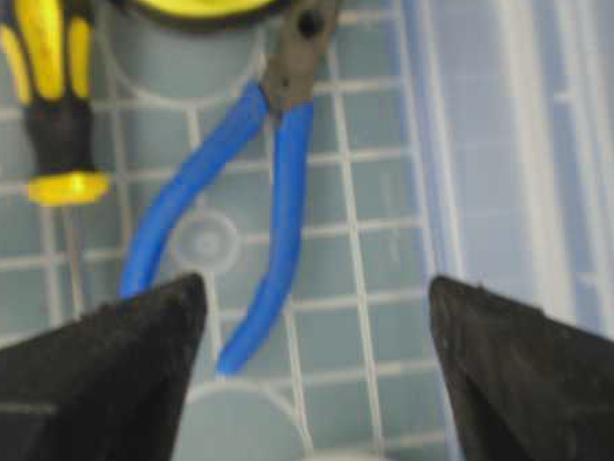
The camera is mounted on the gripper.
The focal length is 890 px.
- i need the depth for pixel <379, 439>
- 30.0 cm
- Not the pixel distance, the real one: how far is pixel <271, 271> from pixel <379, 439>?
- 6.9 cm
- Is distance camera to pixel <427, 110> smaller than 20 cm? Yes or no?
- no
- Tell me how far into the scene pixel <446, 248> sits, measured from the camera.
- 30.7 cm
